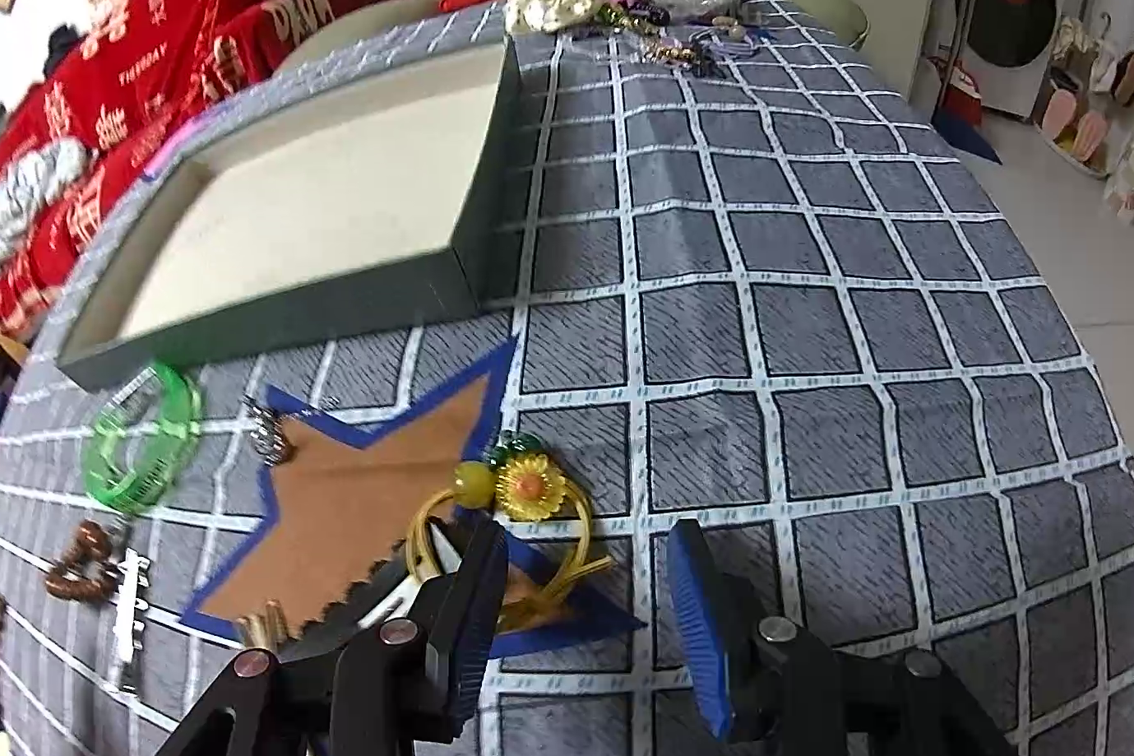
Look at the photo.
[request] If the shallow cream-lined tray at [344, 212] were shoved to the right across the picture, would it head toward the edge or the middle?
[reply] The middle.
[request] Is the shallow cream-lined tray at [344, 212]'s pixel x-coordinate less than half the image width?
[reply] Yes.
